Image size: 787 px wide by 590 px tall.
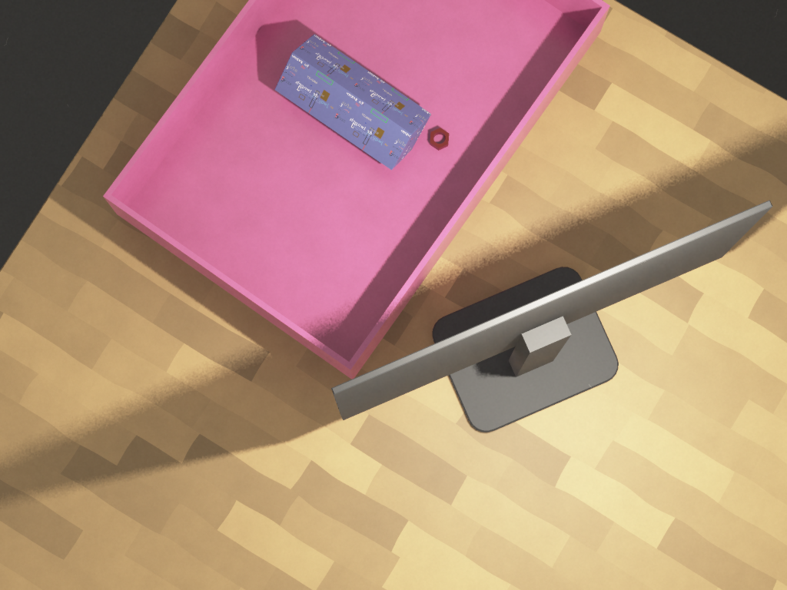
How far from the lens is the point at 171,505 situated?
8.120 feet

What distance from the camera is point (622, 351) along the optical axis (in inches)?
98.63

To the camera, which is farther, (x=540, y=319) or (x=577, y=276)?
(x=577, y=276)

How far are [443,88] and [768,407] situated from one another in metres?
0.625

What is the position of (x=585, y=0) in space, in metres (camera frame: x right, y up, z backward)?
(0.259, 0.397, -2.475)

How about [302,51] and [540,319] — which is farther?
[302,51]

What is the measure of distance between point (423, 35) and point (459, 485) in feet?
2.067

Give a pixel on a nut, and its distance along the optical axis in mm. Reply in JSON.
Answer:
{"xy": [442, 133], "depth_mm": 2539}

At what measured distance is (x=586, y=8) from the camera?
250.0cm

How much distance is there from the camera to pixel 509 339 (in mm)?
2241

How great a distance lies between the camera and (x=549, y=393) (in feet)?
8.158

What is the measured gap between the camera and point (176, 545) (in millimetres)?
2467

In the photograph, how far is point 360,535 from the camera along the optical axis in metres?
2.468

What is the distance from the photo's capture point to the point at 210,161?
2.545 metres

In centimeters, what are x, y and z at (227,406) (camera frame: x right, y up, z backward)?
(-22.5, -15.2, -249.5)

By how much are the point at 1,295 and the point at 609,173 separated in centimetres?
85.5

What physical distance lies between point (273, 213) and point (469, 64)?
34.4 cm

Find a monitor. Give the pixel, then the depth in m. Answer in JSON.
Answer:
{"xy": [536, 335], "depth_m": 2.227}
